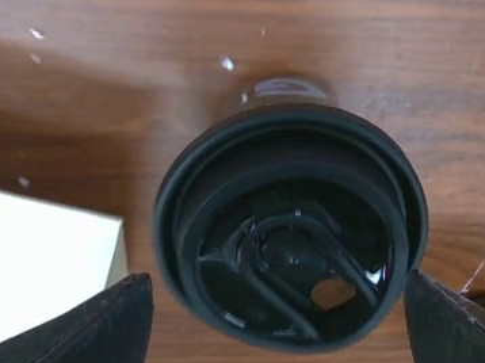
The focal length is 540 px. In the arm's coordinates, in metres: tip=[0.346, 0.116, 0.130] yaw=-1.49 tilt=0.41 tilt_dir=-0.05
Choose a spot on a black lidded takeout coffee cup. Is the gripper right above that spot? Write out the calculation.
Black lidded takeout coffee cup: at (291, 225)
Going straight down, the gripper lands at: (274, 249)
Error right in the picture ≈ 0.006 m
Error up in the picture ≈ 0.009 m
Picture right, in the arm's axes = (cos(yaw), sin(yaw)) = (cos(-1.49), sin(-1.49)) = (0.081, -0.997)
Picture up, in the arm's axes = (-sin(yaw), cos(yaw)) = (0.997, 0.081)
Move = error right × picture right + error up × picture up = 0.006 × (0.081, -0.997) + 0.009 × (0.997, 0.081) = (0.009, -0.005) m
Goal = tip + move = (0.346, 0.116) + (0.009, -0.005) = (0.355, 0.111) m
Length of the move = √(0.009² + (-0.005)²) = 0.010 m
Lined up (within 0.02 m)? 0.010 < 0.02, so yes
